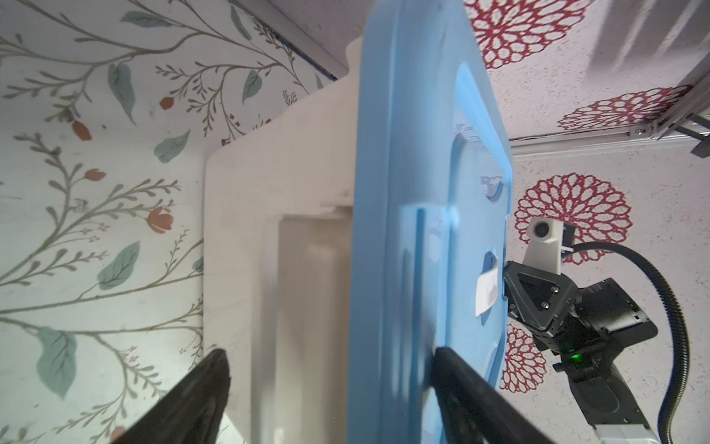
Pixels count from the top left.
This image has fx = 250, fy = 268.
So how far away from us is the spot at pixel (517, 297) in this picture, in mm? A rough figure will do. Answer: About 301 millimeters
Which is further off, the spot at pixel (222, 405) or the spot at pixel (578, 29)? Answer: The spot at pixel (578, 29)
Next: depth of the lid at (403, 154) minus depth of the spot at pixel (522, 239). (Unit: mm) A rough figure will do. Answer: About -601 millimeters
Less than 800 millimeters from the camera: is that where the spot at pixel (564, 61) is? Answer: Yes
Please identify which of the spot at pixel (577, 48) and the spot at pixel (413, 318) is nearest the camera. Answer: The spot at pixel (413, 318)
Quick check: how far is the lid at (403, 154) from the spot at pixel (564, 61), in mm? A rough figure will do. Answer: About 462 millimeters
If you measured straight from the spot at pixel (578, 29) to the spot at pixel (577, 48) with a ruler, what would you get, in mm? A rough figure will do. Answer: About 46 millimeters
